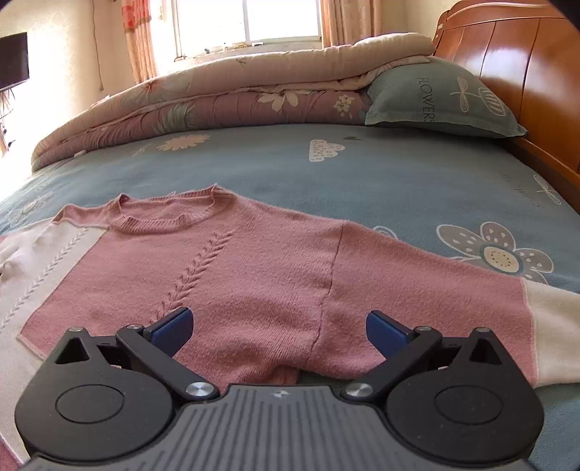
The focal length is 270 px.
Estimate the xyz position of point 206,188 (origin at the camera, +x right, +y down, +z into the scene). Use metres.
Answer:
(-0.104, -0.084, 0.357)

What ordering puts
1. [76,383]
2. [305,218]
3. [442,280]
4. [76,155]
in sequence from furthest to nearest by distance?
[76,155]
[305,218]
[442,280]
[76,383]

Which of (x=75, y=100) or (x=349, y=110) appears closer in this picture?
(x=349, y=110)

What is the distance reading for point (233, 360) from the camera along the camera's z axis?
6.30 inches

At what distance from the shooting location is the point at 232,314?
189 mm

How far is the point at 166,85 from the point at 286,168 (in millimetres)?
631

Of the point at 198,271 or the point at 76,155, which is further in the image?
the point at 76,155

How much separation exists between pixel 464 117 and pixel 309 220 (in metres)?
0.539

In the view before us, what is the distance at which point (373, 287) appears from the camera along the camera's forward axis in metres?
0.201

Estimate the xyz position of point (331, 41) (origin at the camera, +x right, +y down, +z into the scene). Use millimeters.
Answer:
(386, -1611, 1616)

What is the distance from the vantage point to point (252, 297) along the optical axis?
20.0 centimetres

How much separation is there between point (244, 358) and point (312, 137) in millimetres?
521

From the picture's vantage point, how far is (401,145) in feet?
1.635

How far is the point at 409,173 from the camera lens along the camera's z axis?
38.6cm

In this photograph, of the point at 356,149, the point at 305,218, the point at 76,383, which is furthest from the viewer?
the point at 356,149

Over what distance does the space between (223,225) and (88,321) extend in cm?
17.5

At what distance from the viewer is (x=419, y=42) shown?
51.7cm

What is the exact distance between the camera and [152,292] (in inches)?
8.64

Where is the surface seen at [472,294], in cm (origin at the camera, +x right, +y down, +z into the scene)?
(15.8, 3.8, 18.1)

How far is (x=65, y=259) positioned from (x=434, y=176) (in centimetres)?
56.0

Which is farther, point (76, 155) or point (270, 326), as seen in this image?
point (76, 155)

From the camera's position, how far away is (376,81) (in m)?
0.612

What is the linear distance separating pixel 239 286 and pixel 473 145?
25.92 inches
